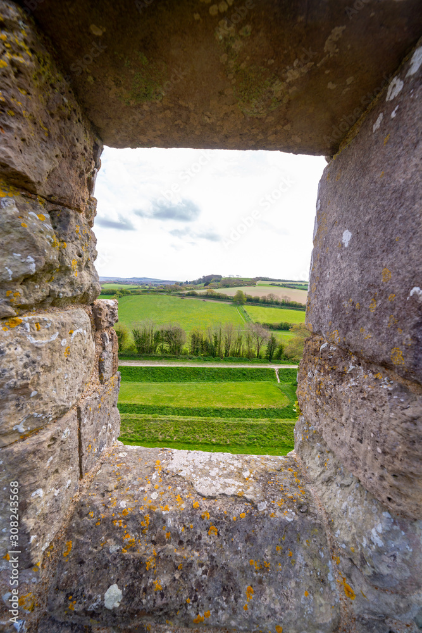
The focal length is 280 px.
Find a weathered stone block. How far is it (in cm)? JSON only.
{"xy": [99, 422], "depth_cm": 93.3}
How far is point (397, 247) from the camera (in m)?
0.799
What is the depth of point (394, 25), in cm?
77.3
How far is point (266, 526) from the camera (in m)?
0.862
